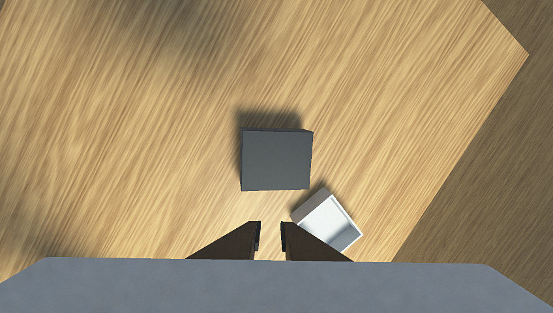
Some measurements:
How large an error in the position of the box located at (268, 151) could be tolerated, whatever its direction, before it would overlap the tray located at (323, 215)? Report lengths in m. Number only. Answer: 0.04
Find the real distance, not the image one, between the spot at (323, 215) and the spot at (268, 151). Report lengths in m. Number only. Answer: 0.16
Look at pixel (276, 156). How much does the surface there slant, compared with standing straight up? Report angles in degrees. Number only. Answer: 90
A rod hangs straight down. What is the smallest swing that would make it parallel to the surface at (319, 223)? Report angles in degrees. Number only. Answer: 90
